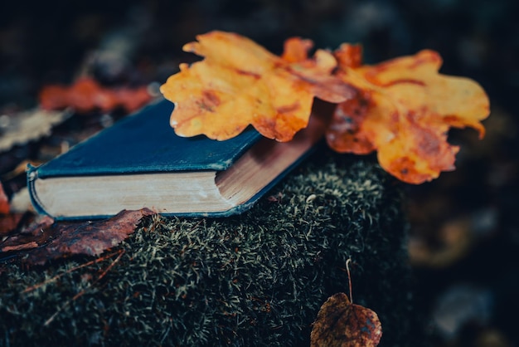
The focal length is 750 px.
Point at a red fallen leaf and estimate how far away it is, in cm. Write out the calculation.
Location: (87, 237)
Endpoints: (24, 260), (152, 213)
Size in the image = √((152 − 24)² + (260 − 213)²) = 136 px
Physical size ≈ 7.2 cm
Depth = focal length × physical size / size in the image = 750 × 7.2 / 136 = 39.7 cm
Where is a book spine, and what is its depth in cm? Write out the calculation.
Location: (32, 189)
Endpoints: (28, 163), (40, 213)
Size in the image = √((40 − 28)² + (213 − 163)²) = 51 px
Physical size ≈ 3.1 cm
Depth = focal length × physical size / size in the image = 750 × 3.1 / 51 = 45.6 cm
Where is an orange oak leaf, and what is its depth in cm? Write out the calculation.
Location: (250, 88)
Endpoints: (162, 93), (350, 86)
Size in the image = √((350 − 162)² + (93 − 86)²) = 188 px
Physical size ≈ 11.7 cm
Depth = focal length × physical size / size in the image = 750 × 11.7 / 188 = 46.7 cm
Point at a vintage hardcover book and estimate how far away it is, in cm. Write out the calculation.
Location: (162, 169)
Endpoints: (27, 182), (318, 139)
Size in the image = √((318 − 27)² + (182 − 139)²) = 294 px
Physical size ≈ 17.2 cm
Depth = focal length × physical size / size in the image = 750 × 17.2 / 294 = 43.9 cm
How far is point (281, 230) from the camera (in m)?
0.428
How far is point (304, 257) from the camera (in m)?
0.430
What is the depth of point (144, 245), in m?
0.400
